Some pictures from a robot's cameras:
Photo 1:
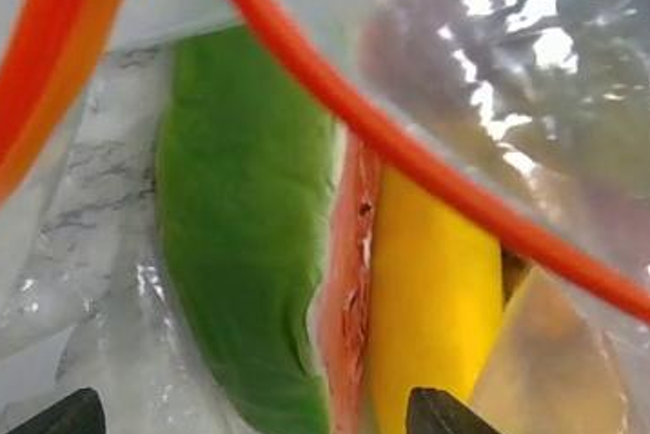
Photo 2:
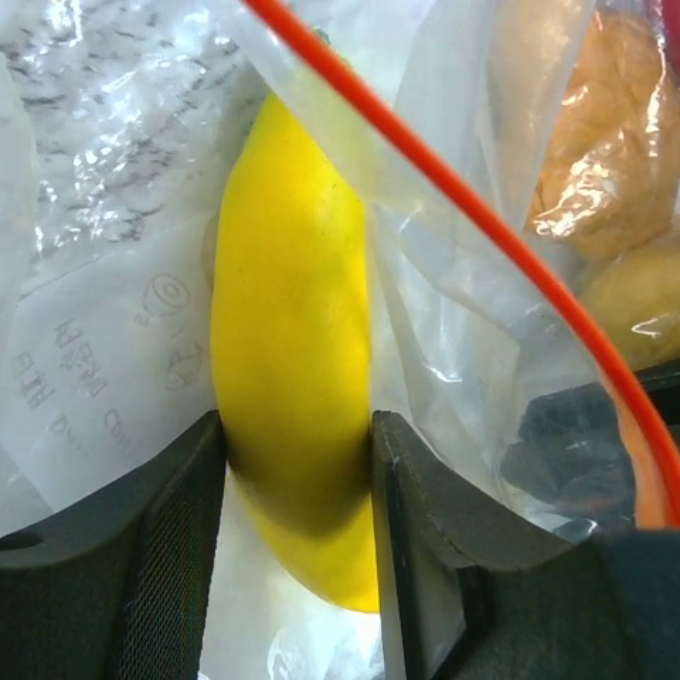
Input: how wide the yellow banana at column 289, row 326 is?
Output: 0.034 m.
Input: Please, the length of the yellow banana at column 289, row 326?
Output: 0.111 m.
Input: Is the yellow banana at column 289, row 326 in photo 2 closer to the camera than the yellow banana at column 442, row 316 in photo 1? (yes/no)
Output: Yes.
